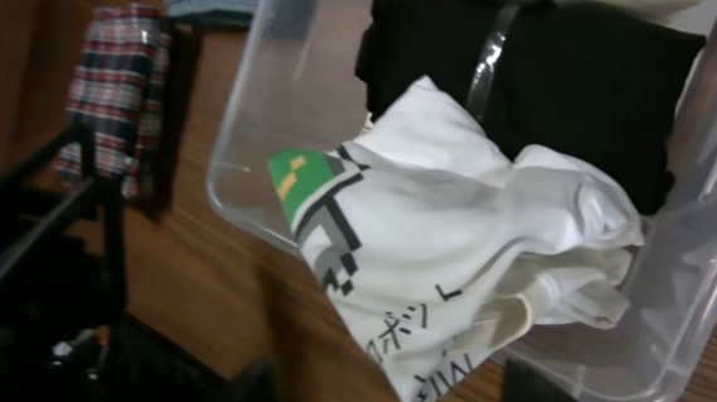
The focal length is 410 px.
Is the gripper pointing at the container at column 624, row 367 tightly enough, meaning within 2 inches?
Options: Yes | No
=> No
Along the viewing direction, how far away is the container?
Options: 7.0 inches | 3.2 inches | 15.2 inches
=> 7.0 inches
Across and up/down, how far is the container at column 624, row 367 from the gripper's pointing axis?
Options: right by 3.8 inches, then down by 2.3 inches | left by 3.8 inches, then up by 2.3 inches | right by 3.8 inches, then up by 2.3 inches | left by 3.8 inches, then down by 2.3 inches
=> right by 3.8 inches, then down by 2.3 inches
